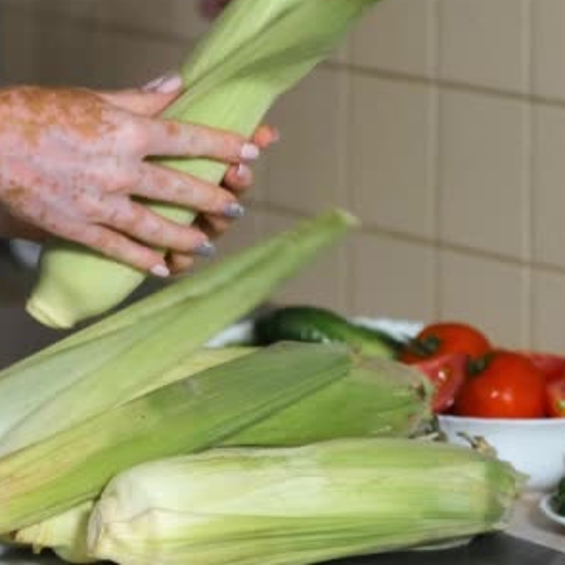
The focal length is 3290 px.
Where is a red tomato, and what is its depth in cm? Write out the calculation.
Position in the image: (504, 389)
Edges: (458, 399), (544, 382)
Span in pixels = √((544 − 458)² + (399 − 382)²) = 88 px
Actual span ≈ 5.7 cm
Depth = focal length × actual span / span in pixels = 3290 × 5.7 / 88 = 213.1 cm
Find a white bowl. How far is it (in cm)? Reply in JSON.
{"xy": [514, 433], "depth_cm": 212.4}
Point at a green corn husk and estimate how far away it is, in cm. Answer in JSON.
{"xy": [108, 357], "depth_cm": 199.6}
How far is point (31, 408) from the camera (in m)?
1.980
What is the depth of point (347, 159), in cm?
262.7
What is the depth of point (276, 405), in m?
1.968
